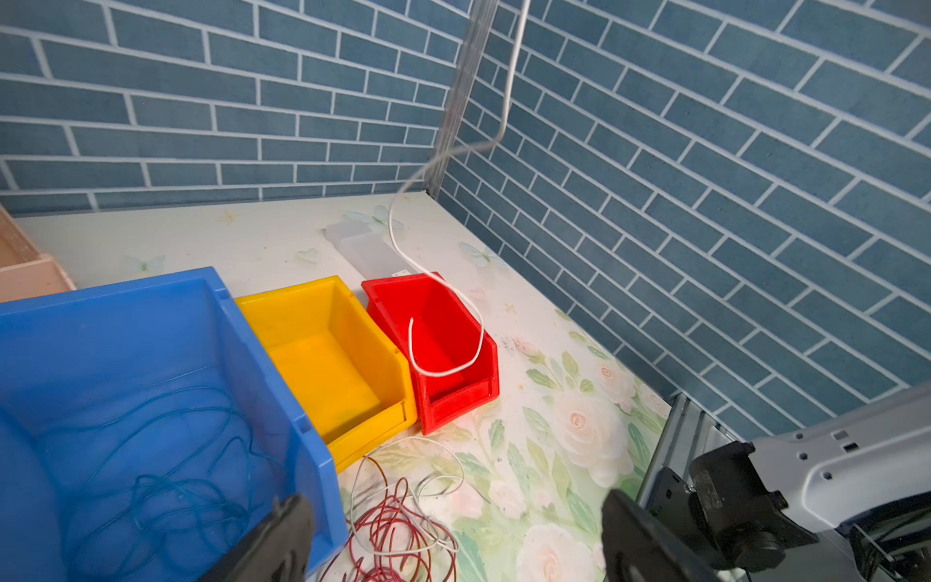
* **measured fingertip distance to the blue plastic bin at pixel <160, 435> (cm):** 32.1
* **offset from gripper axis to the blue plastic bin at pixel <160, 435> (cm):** 25.5 left, then 12.8 down
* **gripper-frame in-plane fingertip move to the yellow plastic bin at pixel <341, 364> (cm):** 13.7 left, then 14.3 down
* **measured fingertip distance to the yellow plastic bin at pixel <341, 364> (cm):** 32.7
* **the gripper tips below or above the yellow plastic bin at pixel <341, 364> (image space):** below
